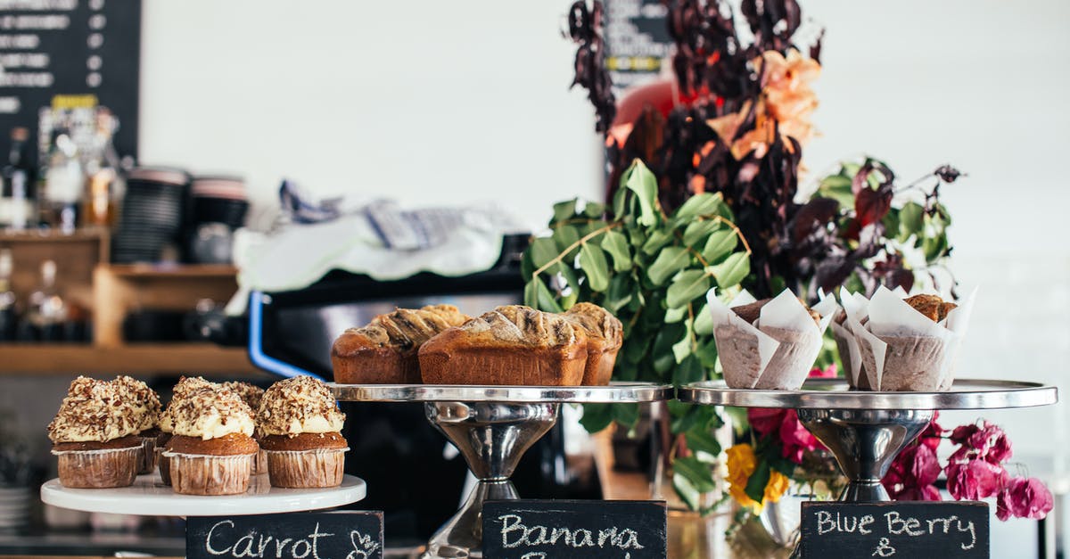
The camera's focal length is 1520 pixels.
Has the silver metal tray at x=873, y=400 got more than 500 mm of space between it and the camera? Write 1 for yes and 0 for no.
1

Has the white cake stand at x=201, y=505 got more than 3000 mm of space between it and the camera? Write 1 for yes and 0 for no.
0

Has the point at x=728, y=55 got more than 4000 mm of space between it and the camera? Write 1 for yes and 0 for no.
0

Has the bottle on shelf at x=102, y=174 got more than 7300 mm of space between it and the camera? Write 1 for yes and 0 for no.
0

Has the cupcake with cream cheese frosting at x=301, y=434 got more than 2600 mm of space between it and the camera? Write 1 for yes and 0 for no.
0

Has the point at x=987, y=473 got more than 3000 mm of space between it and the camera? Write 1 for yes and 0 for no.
0

